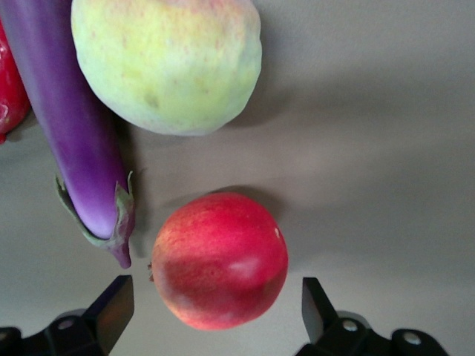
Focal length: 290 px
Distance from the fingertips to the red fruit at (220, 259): 2.9 cm.
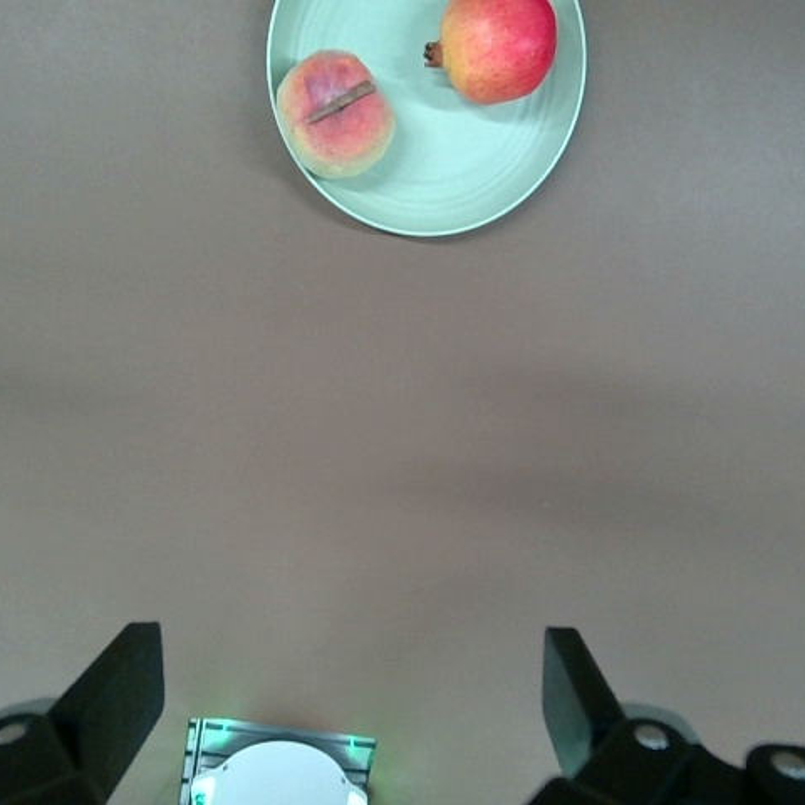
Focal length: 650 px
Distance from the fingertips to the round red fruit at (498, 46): 38.3 cm.
